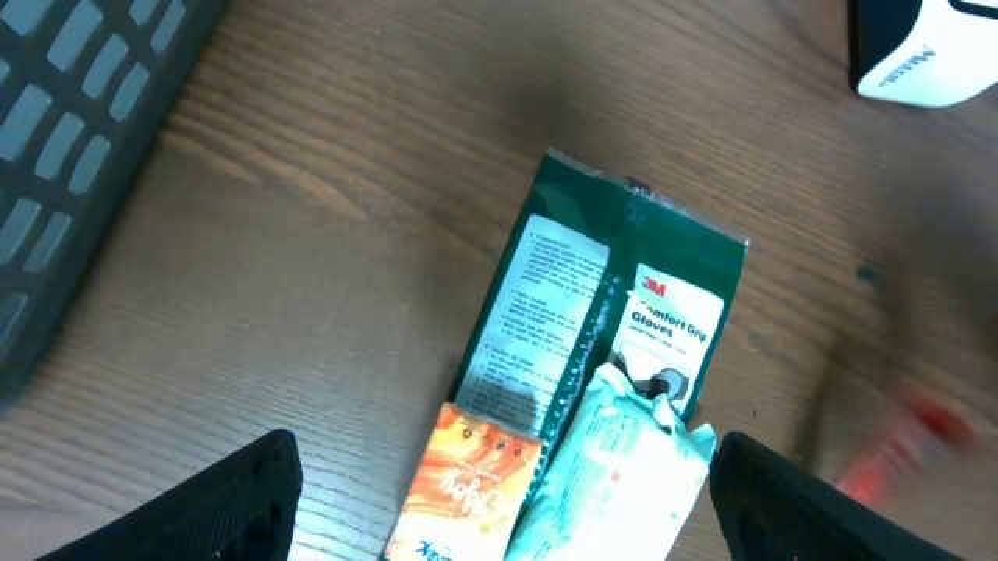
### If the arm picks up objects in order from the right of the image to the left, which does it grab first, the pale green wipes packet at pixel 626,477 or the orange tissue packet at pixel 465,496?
The pale green wipes packet

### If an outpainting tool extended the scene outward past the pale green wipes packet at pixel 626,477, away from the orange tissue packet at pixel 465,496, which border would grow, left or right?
Right

